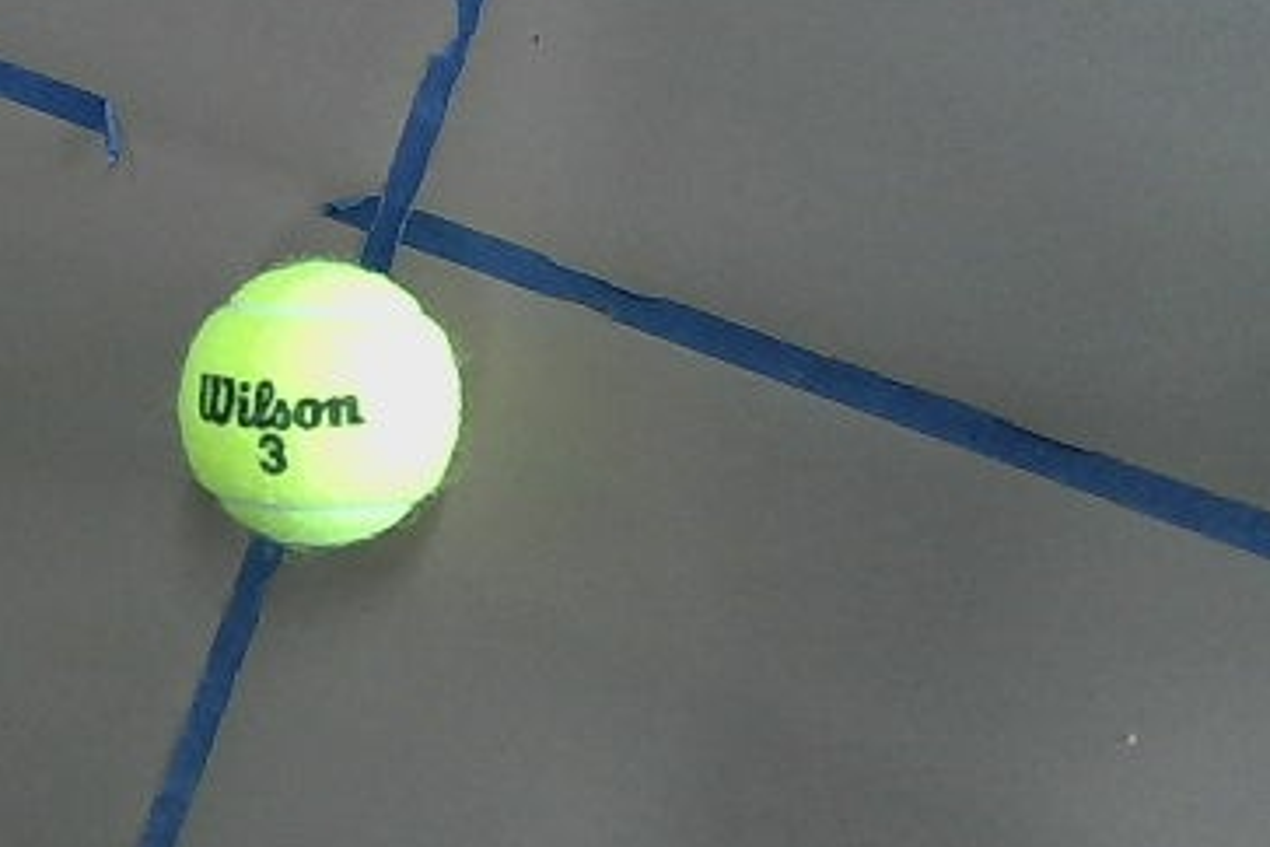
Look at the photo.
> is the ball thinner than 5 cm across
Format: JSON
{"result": false}
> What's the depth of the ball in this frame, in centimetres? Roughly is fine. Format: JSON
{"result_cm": 37}
